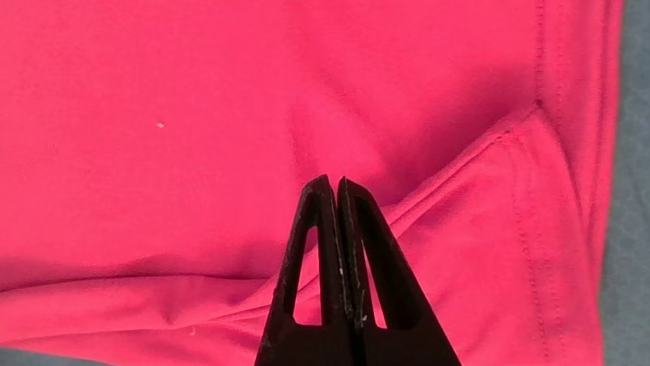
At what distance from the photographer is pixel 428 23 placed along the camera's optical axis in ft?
0.59

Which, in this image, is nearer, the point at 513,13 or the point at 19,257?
the point at 513,13

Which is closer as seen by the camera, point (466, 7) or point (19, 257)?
point (466, 7)

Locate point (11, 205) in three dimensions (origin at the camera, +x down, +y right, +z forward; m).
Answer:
(0.013, -0.177, 0.232)

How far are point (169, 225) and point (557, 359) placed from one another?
0.20m

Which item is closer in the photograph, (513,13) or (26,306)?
(513,13)

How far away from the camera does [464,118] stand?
18.9cm

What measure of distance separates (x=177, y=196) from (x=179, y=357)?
95 millimetres

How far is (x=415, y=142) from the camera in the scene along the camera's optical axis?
19.4 centimetres

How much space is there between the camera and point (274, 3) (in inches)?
7.15

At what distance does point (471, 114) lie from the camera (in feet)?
0.62

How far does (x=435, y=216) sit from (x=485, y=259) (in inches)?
1.32

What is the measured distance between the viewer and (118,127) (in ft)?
0.69

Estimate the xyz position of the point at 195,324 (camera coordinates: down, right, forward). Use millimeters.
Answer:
(77, -71, 230)

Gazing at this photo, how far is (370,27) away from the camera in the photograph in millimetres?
181

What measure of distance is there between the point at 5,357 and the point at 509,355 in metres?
0.32

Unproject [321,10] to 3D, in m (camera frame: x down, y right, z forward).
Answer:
(-0.071, -0.002, 0.179)

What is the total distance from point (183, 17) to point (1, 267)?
0.18 metres

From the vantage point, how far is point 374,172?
196 millimetres

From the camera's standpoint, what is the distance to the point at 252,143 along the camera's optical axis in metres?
0.20
